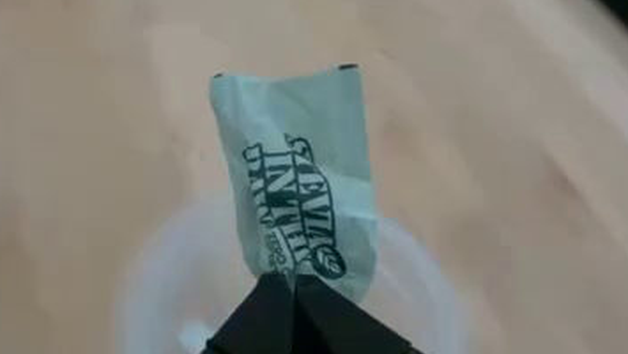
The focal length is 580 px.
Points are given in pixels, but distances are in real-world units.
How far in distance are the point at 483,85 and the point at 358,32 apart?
7.8cm

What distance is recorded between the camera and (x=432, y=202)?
0.28 m

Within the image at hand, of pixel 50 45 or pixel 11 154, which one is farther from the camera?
pixel 50 45

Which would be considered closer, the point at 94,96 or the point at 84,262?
the point at 84,262

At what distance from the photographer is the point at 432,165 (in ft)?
0.97

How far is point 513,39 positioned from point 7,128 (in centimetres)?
29.8

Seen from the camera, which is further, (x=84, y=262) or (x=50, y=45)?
(x=50, y=45)

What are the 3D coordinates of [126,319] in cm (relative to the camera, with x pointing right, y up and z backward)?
(-7.4, -5.6, -21.6)

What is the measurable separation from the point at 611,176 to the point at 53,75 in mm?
293

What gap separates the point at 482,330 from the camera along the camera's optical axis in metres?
0.24

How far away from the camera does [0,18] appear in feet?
1.01

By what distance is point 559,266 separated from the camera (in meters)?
0.27

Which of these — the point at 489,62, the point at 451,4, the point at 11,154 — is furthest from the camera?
the point at 451,4

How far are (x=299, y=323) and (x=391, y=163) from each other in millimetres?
210

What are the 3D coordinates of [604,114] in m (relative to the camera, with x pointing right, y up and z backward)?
(0.159, 0.034, -0.344)

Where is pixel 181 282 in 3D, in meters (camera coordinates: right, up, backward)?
(-0.055, -0.044, -0.230)

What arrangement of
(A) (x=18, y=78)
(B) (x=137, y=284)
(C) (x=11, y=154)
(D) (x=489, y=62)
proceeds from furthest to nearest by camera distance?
1. (D) (x=489, y=62)
2. (A) (x=18, y=78)
3. (C) (x=11, y=154)
4. (B) (x=137, y=284)

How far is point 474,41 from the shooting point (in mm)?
367

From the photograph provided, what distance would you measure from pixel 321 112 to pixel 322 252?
0.094 feet

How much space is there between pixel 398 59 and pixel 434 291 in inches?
5.85

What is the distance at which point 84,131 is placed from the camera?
0.884 feet

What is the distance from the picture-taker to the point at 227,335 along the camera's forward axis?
0.250 feet

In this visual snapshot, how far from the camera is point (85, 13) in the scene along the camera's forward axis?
325 millimetres
